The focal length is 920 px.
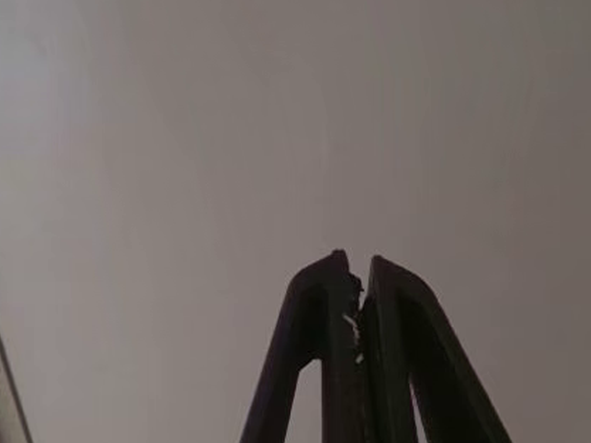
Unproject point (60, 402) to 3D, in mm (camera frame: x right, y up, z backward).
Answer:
(-190, -146, -732)

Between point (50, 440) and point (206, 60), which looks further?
point (50, 440)

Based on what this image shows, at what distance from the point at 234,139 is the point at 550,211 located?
225 mm

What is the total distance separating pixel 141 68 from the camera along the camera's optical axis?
0.58m

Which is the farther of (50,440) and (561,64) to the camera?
(50,440)

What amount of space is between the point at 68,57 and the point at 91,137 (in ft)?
0.18

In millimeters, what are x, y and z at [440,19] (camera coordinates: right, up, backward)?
(86, 120, -572)

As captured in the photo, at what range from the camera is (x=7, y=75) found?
1.896 ft

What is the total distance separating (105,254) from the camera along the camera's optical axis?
0.65 metres

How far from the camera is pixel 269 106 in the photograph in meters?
0.60

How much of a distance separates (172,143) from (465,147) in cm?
19.2

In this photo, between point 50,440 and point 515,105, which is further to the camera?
point 50,440

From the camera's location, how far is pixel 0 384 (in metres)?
0.72

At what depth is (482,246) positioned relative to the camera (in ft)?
2.18

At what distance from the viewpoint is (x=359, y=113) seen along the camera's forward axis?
60.3 centimetres

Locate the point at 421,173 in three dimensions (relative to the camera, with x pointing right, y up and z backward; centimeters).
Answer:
(8.4, 3.1, -62.9)

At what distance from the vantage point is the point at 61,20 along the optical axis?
0.56 meters

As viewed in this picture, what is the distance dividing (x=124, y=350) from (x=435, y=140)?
284 mm

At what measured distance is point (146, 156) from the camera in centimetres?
61.3

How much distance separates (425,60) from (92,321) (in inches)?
12.08

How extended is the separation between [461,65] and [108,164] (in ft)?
0.77
